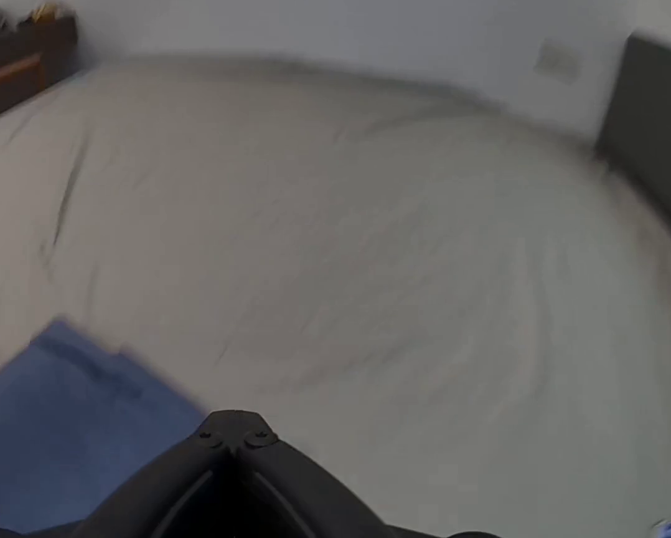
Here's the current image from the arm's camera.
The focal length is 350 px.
### Compare the depth of the surface at column 204, row 377 and the surface at column 421, row 223; which is closer to the camera? Use a full sentence.
In the depth comparison of the surface at column 204, row 377 and the surface at column 421, row 223, the closer one is the surface at column 204, row 377.

### how far away is the surface at column 475, row 41 from the surface at column 54, row 435
Use a full sentence.
The surface at column 54, row 435 and the surface at column 475, row 41 are 143.9 cm apart.

### how much further is the surface at column 475, row 41 than the surface at column 340, row 115 from the cam
Use a full sentence.
Relative to the surface at column 340, row 115, the surface at column 475, row 41 is further back by 31.4 cm.

### Identify whichever of the surface at column 473, row 45 and the surface at column 54, row 435 lies farther from the camera. Use a full sentence.
Between the surface at column 54, row 435 and the surface at column 473, row 45, the one that lies farther from the camera is the surface at column 473, row 45.

### the depth at the surface at column 201, row 14? Use a full sentence.
The distance from the camera to the surface at column 201, row 14 is 105.6 cm.

### Not the pixel distance, the real one: how far is the surface at column 473, row 45 from the surface at column 340, row 115? Use a full sentence.
As the crow flies, the surface at column 473, row 45 to the surface at column 340, row 115 is 74.0 cm.

